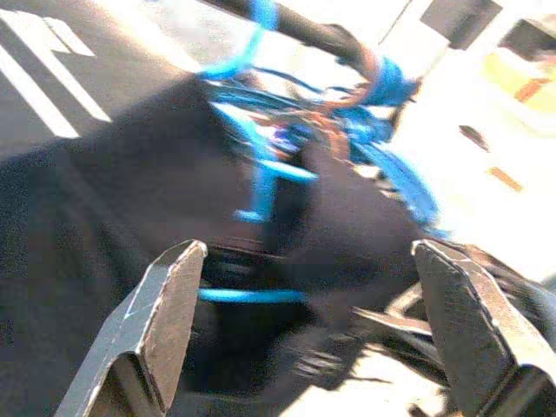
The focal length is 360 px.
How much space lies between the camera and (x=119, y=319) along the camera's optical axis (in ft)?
0.239

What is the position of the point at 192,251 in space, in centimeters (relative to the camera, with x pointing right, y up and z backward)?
(-2.5, -1.2, -9.8)

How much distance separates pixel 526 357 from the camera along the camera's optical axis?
2.54 inches

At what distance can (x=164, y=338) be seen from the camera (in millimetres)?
77

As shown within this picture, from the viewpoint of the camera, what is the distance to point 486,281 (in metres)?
0.081

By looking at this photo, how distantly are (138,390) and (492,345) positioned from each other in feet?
0.235

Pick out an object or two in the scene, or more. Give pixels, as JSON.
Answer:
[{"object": "blue hanger", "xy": [260, 178]}]

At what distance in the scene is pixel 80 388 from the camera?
0.061m

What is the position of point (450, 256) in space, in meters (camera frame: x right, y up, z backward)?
(0.045, -0.013, -0.093)

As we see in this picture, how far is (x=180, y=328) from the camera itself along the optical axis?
86 millimetres

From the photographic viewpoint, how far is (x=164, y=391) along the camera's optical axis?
7.6cm

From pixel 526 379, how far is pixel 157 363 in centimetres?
7.1

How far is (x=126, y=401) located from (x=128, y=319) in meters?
0.016

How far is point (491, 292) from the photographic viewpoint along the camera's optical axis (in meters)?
0.078
